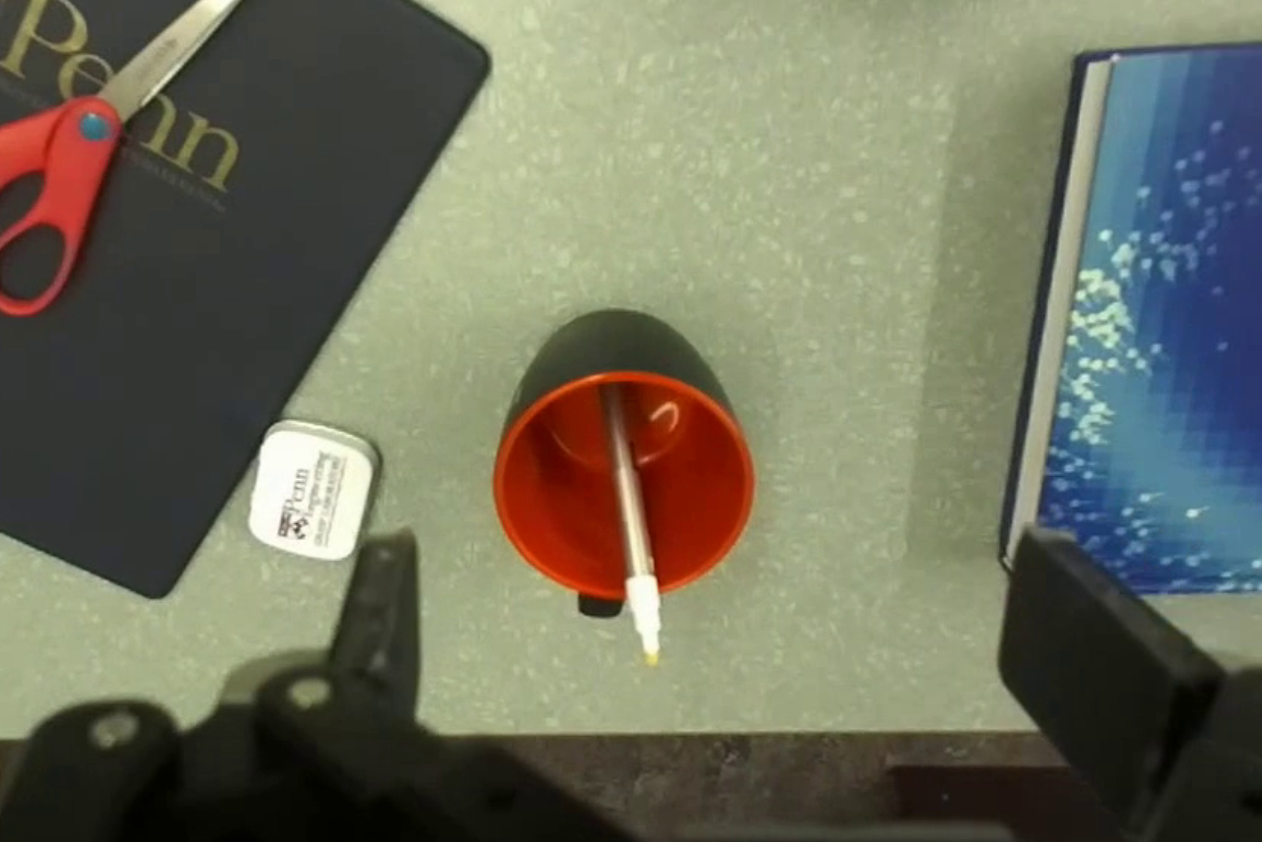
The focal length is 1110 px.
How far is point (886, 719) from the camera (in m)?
0.525
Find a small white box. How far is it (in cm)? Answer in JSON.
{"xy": [315, 461], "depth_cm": 47.2}
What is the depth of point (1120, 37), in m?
0.386
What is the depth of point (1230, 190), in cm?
37.2
